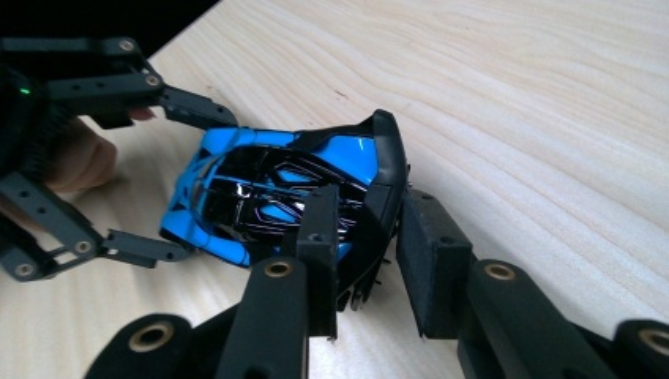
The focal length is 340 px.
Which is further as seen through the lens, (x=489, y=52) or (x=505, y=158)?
(x=489, y=52)

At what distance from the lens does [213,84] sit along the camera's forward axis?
273mm

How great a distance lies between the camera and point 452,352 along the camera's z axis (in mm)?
121

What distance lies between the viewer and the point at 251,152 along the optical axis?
0.153 meters

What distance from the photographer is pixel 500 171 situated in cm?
14.8

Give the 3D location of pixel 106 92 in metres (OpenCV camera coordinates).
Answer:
(-0.111, -0.047, 0.167)

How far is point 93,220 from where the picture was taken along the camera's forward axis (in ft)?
0.788

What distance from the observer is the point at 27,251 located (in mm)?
150

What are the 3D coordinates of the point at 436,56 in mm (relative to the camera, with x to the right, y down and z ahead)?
(59, -77, 198)

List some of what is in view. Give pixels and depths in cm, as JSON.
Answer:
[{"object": "car", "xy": [261, 190], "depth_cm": 13.9}]

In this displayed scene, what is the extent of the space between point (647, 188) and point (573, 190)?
2.3cm

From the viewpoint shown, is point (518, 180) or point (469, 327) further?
point (518, 180)

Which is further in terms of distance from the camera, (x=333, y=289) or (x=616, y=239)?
(x=616, y=239)

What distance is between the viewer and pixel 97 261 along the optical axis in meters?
0.216

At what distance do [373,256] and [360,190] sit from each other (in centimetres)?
2.4

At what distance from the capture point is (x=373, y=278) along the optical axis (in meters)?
0.118

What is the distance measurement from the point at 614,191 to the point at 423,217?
0.313 ft

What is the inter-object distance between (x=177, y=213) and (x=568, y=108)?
19.1 centimetres
